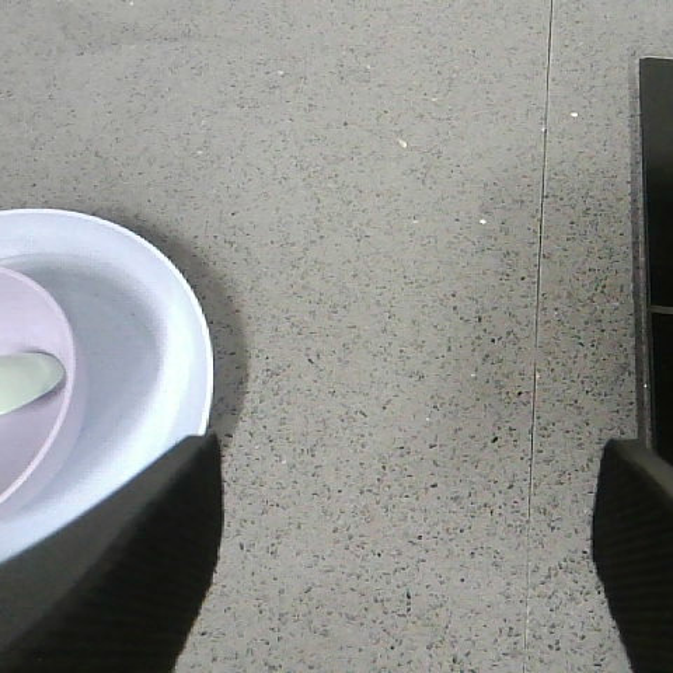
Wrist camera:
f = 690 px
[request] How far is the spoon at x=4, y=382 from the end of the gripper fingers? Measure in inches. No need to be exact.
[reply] approx. 12 inches
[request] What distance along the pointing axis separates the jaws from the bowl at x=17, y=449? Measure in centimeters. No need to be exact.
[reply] approx. 20 centimeters
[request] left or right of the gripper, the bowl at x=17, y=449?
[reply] left
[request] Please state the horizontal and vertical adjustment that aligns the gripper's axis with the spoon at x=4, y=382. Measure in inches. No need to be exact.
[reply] left: 8 inches, then down: 3 inches
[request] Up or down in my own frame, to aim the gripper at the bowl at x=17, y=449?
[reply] down
